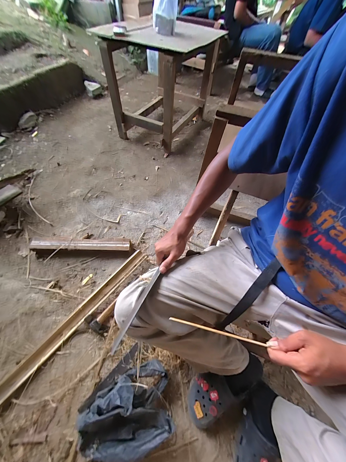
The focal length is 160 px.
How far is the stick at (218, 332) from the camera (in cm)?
32.0
